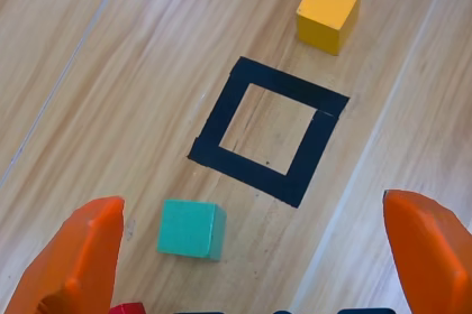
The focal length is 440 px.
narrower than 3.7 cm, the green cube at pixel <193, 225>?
Nope.
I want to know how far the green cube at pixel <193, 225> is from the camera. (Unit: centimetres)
32.1
